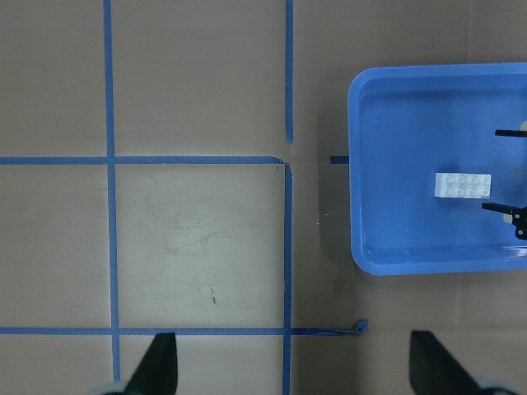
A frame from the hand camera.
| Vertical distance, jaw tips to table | 14.5 inches |
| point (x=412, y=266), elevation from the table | 1.2 inches |
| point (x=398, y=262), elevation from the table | 1.0 inches |
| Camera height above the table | 20.6 inches |
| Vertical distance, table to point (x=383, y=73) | 1.3 inches |
